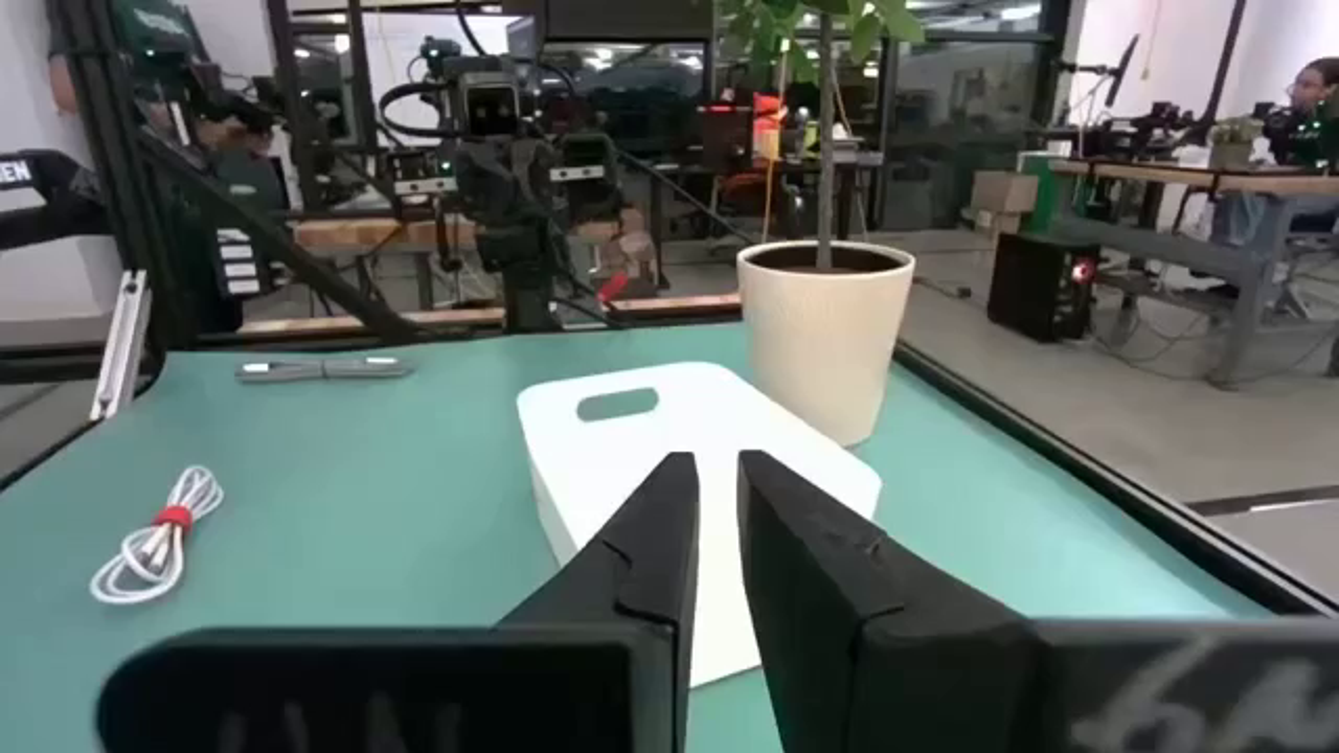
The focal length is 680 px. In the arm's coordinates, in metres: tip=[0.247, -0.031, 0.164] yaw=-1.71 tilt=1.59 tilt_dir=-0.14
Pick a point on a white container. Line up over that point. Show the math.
White container: at (714, 419)
Going straight down, the gripper lands: below the image
Offset right in the image ≈ 0.019 m
Offset up in the image ≈ 0.310 m
Image right, in the arm's axes = (cos(yaw), sin(yaw)) = (cos(-1.71), sin(-1.71)) = (-0.139, -0.990)
Image up, in the arm's axes = (-sin(yaw), cos(yaw)) = (0.990, -0.139)
Move = offset right × image right + offset up × image up = 0.019 × (-0.139, -0.990) + 0.310 × (0.990, -0.139) = (0.304, -0.062) m
New position = tip + move = (0.247, -0.031) + (0.304, -0.062) = (0.551, -0.093) m
Distance to move = √(0.304² + (-0.062)²) = 0.310 m
Lined up before moving (within 0.02 m)? 0.310 ≥ 0.02, so no
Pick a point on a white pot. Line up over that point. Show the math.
White pot: at (825, 316)
Going straight down, the gripper lands: below the image
Offset right in the image ≈ 0.096 m
Offset up in the image ≈ 0.352 m
Image right, in the arm's axes = (cos(yaw), sin(yaw)) = (cos(-1.71), sin(-1.71)) = (-0.139, -0.990)
Image up, in the arm's axes = (-sin(yaw), cos(yaw)) = (0.990, -0.139)
Move = offset right × image right + offset up × image up = 0.096 × (-0.139, -0.990) + 0.352 × (0.990, -0.139) = (0.335, -0.144) m
New position = tip + move = (0.247, -0.031) + (0.335, -0.144) = (0.582, -0.175) m
Distance to move = √(0.335² + (-0.144)²) = 0.365 m
Lined up before moving (within 0.02 m)? 0.365 ≥ 0.02, so no
